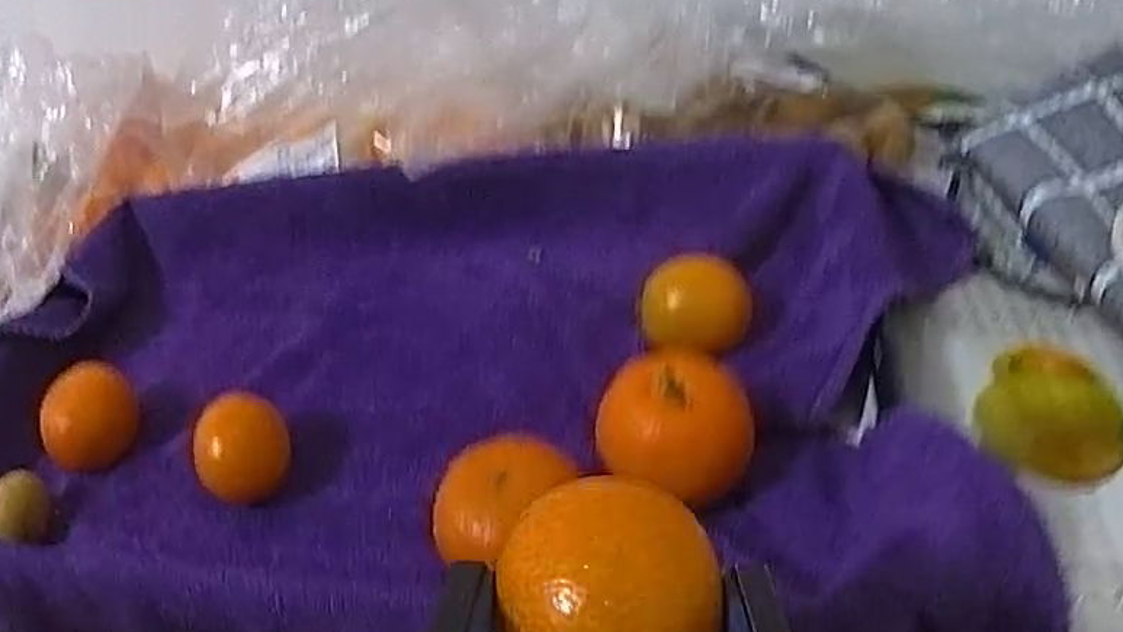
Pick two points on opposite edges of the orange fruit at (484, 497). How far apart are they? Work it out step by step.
Actual size ≈ 3.8 cm
Edges: (436, 546), (542, 441)
Size in pixels = √((542 - 436)² + (546 - 441)²) = 149 px
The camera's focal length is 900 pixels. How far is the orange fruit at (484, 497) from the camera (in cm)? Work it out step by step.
Depth = focal length × actual size / size in pixels = 900 × 3.8 / 149 = 23.0 cm
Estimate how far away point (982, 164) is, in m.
0.309
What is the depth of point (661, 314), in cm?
27.4
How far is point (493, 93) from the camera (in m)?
0.356
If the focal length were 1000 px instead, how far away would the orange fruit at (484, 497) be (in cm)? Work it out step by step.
Depth = focal length × actual size / size in pixels = 1000 × 3.8 / 149 = 25.5 cm
